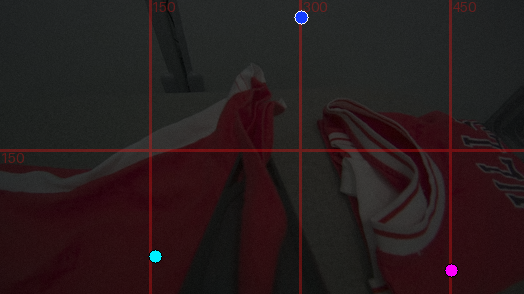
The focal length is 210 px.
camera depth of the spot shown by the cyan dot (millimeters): 124
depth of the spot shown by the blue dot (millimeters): 465
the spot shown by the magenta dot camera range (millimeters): 128
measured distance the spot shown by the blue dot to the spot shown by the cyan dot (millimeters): 514
